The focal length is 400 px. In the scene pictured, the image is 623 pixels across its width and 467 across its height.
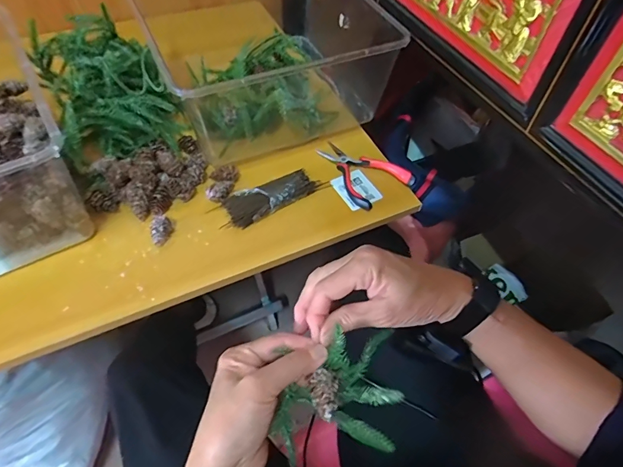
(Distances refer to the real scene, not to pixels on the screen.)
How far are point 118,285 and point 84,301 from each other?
3.6 cm

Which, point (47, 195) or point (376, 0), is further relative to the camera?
point (376, 0)

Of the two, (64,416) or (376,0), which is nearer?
(376,0)

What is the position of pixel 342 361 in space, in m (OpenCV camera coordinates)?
(0.025, 0.103, 0.323)

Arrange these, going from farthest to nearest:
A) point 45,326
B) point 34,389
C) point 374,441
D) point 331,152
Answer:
point 34,389 → point 331,152 → point 45,326 → point 374,441

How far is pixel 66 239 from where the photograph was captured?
1.534 ft

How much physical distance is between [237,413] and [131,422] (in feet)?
0.887

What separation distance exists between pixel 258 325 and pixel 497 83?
72.9 centimetres

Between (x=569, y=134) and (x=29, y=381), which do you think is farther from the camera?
(x=29, y=381)

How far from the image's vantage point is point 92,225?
0.478 metres

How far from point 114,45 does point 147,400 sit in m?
0.459

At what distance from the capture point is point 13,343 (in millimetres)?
413

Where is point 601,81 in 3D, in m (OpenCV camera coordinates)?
(0.236, -0.124, 0.315)

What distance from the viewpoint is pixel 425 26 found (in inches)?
18.65

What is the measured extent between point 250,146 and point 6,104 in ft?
0.926

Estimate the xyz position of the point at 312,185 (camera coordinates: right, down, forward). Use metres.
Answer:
(0.002, -0.062, 0.521)

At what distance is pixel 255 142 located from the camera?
58.9cm

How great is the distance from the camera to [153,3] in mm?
752

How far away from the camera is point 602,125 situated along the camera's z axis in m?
0.326

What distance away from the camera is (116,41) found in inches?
22.16

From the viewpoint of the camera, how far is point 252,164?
0.596 metres

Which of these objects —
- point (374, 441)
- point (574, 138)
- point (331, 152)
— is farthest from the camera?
point (331, 152)

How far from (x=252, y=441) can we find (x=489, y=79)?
0.406 m
